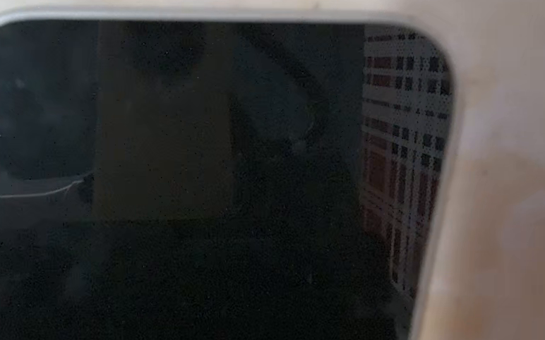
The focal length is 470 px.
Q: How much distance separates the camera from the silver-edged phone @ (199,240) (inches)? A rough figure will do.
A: I'd estimate 3in.
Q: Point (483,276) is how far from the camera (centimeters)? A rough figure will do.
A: I'd say 9cm.
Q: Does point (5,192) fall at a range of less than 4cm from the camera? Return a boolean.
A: false
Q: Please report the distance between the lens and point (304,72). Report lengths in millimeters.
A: About 77mm.
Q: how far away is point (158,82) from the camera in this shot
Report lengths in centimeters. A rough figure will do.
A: I'd say 7cm.
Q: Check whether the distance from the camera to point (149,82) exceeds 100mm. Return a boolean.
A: false
